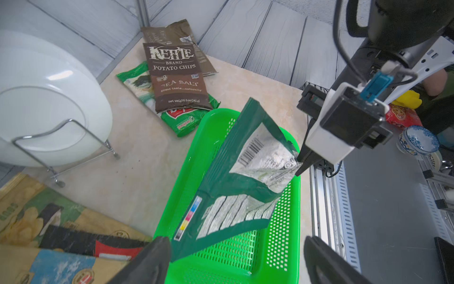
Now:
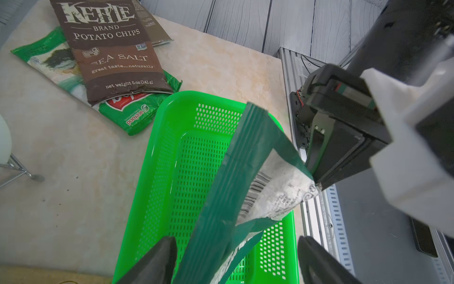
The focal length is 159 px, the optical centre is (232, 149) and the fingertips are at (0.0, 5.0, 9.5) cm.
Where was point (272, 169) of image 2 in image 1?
[264, 139]
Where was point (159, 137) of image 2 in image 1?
[200, 138]
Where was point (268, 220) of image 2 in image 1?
[266, 189]
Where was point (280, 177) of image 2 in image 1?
[270, 146]
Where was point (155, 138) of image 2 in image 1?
[197, 140]
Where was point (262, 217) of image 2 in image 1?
[260, 179]
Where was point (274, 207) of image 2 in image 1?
[264, 165]
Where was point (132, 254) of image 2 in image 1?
[167, 224]
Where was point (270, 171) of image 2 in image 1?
[263, 140]
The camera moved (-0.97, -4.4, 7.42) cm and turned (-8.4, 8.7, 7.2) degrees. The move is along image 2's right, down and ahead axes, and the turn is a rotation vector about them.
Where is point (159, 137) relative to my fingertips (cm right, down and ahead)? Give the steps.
Match in image 1: (200, 138)
Lens distortion: small
Corrected for the turn = (200, 138) rotated by (8.4, -8.7, -7.2) degrees = (170, 119)
Parallax in y = 119 − 137 = -18 px
Pixels from centre = 119 − 149 = -30 px
Depth = (focal length × move down − pixels from centre × move ahead) / parallax = (159 × (-4.4) − (-30) × 7.42) / (-18) = (-699.6 − (-222.6)) / (-18) = -477 / (-18) = 26.5 cm
Right of the camera = (x − centre x) × depth / focal length = (159 − 232) × 26.5 / 159 = -12.2 cm
Down from the camera = (y − centre y) × depth / focal length = (137 − 149) × 26.5 / 159 = -2.0 cm
From the fingertips = (right, down, depth) − fingertips = (-12.2, -2.0, 26.5) − (0.0, 5.0, 9.5) = (-12.2, -7.0, 17.0) cm
Would the fingertips close on that exact spot? no
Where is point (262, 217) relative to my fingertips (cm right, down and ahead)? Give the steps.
Match in image 1: (260, 179)
Lens distortion: small
Corrected for the turn = (260, 179) rotated by (8.4, -8.7, -7.2) degrees = (237, 153)
Parallax in y = 153 − 217 = -64 px
Pixels from centre = 153 − 149 = 4 px
Depth = (focal length × move down − pixels from centre × move ahead) / parallax = (159 × (-4.4) − 4 × 7.42) / (-64) = (-699.6 − 29.68) / (-64) = -729.28 / (-64) = 11.4 cm
Right of the camera ≈ 2.2 cm
Down from the camera ≈ 4.5 cm
From the fingertips = (right, down, depth) − fingertips = (2.2, 4.5, 11.4) − (0.0, 5.0, 9.5) = (2.2, -0.5, 1.9) cm
Would the fingertips close on that exact spot? no
